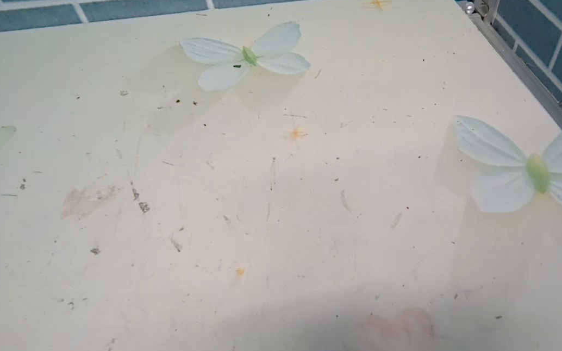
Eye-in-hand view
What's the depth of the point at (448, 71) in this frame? 285 mm
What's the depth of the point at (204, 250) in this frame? 210 mm
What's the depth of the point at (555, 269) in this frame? 166 mm
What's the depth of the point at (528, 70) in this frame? 342 mm
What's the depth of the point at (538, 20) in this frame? 329 mm
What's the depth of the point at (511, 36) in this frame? 375 mm
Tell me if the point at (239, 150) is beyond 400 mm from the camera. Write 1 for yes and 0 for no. 0
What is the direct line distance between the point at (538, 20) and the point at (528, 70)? 45 mm
